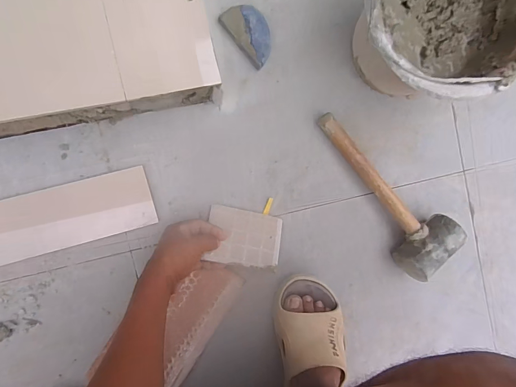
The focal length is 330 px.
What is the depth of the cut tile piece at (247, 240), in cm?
52.0
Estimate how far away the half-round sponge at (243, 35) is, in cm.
52.3
